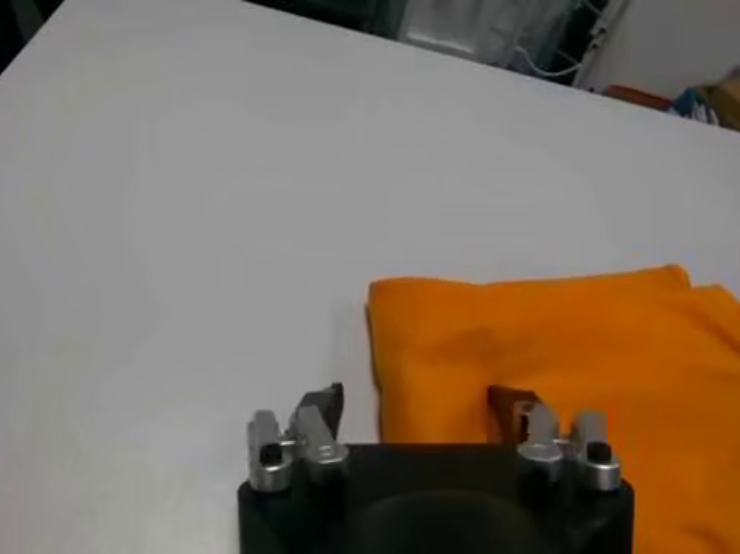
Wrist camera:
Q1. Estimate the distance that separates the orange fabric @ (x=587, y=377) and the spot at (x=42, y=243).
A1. 29.3 centimeters

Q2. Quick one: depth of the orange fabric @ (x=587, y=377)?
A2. Around 27.0 centimeters.

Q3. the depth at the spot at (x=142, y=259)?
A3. I'd estimate 25.9 centimeters.

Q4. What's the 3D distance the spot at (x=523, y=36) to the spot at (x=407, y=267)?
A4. Roughly 202.1 centimeters in a straight line.

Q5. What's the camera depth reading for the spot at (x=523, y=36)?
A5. The camera is 197.7 centimeters from the spot at (x=523, y=36).

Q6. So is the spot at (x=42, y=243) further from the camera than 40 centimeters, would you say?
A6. No

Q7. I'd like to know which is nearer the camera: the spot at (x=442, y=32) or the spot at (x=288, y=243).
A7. The spot at (x=288, y=243) is the nearer one.

